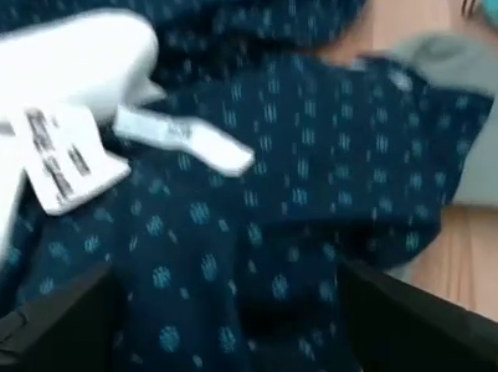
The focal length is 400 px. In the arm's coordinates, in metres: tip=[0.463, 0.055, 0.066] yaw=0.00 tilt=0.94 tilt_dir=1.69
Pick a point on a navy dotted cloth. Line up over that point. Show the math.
Navy dotted cloth: at (219, 244)
Spot straight below the gripper: (232, 281)
Gap right in the picture ≈ -0.002 m
Gap up in the picture ≈ 0.006 m
Picture right, in the arm's axes = (cos(yaw), sin(yaw)) = (cos(0.00), sin(0.00)) = (1.000, 0.000)
Picture up, in the arm's axes = (-sin(yaw), cos(yaw)) = (0.000, 1.000)
Move = gap right × picture right + gap up × picture up = -0.002 × (1.000, 0.000) + 0.006 × (0.000, 1.000) = (-0.002, 0.006) m
Target = tip + move = (0.463, 0.055) + (-0.002, 0.006) = (0.461, 0.061) m
Distance to move = √((-0.002)² + 0.006²) = 0.006 m
Already lined up (within 0.02 m)? 0.006 < 0.02, so yes
